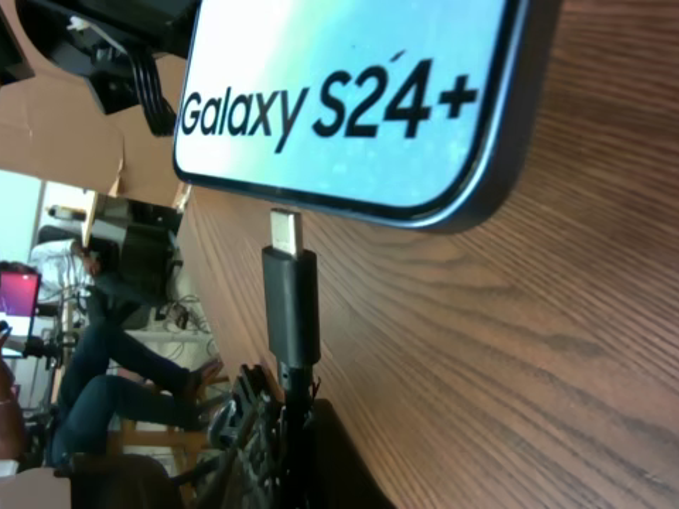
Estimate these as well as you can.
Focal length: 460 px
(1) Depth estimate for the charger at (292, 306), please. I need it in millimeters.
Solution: 88 millimeters
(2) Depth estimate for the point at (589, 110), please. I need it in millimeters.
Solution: 212 millimeters
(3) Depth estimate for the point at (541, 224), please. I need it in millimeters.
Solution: 222 millimeters
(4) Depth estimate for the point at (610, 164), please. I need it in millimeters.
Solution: 200 millimeters
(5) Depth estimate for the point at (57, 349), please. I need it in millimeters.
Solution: 2237 millimeters
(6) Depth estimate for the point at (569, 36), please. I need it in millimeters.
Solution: 225 millimeters
